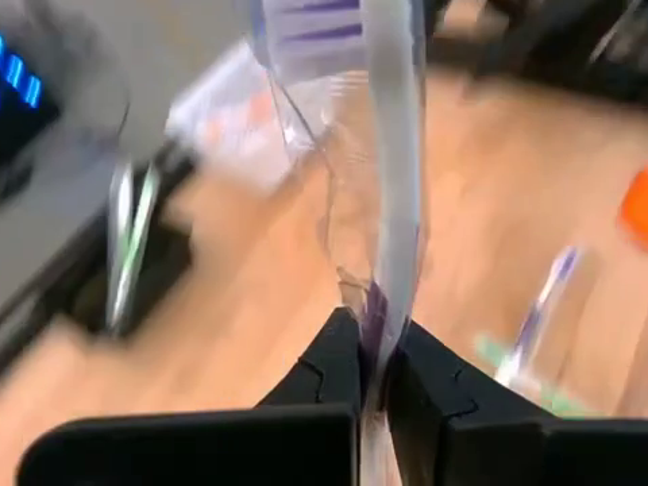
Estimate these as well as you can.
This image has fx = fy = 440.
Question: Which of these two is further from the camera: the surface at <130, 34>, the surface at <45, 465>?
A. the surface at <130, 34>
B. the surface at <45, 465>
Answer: A. the surface at <130, 34>

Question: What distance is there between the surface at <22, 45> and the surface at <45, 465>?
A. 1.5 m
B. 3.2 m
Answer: B. 3.2 m

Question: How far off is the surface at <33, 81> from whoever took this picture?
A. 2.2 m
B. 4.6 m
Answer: A. 2.2 m

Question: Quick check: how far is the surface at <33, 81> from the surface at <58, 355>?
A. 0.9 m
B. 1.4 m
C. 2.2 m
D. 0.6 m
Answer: C. 2.2 m

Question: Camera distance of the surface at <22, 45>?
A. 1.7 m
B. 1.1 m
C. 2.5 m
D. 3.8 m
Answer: C. 2.5 m

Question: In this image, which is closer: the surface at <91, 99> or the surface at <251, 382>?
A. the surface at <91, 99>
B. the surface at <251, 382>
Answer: B. the surface at <251, 382>

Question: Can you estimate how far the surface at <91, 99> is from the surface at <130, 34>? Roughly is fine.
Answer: 0.6 m

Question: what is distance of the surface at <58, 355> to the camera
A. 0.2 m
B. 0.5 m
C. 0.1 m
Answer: B. 0.5 m

